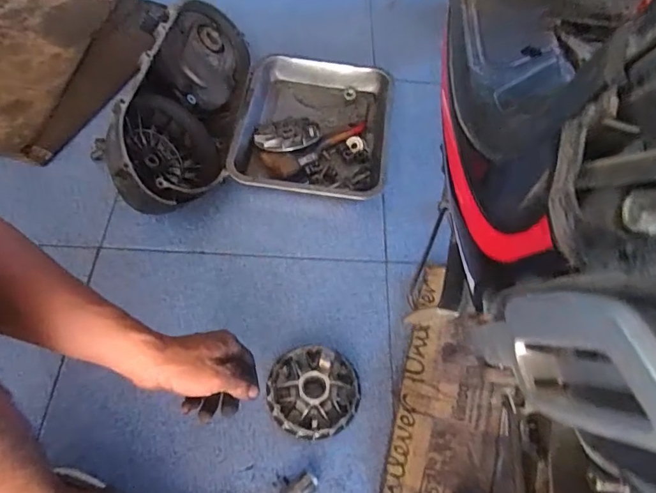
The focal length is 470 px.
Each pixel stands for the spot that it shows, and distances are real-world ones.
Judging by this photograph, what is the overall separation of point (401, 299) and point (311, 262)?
0.448 feet

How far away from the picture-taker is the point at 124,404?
1.793 feet

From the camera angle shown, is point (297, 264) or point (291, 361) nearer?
point (291, 361)

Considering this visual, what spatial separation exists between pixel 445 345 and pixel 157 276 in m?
0.395

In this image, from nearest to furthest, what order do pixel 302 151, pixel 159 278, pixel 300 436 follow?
pixel 300 436 < pixel 159 278 < pixel 302 151

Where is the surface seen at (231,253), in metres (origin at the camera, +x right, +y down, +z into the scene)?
(-0.136, 0.010, 0.667)

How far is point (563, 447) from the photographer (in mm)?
337

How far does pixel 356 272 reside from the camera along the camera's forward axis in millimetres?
666

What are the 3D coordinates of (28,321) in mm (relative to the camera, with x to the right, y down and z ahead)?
(-244, 61, 384)

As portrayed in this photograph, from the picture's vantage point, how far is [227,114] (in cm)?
80.4

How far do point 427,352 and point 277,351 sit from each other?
189 mm

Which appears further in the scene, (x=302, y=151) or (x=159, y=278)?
(x=302, y=151)

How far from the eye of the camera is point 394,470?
0.521m

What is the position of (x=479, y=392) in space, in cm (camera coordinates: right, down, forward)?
(18.3, 17.6, 56.9)

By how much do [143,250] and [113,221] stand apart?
0.067 metres

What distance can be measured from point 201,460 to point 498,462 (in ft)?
1.093

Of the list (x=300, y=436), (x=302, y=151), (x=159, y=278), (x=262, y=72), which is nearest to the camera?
(x=300, y=436)

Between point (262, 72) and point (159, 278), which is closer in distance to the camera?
point (159, 278)

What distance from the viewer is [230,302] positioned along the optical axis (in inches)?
24.56

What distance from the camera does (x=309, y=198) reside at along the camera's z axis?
28.42 inches

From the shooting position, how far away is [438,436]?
53.8 cm

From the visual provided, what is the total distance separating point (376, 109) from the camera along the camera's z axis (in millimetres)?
842

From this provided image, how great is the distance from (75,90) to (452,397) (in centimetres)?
77.1
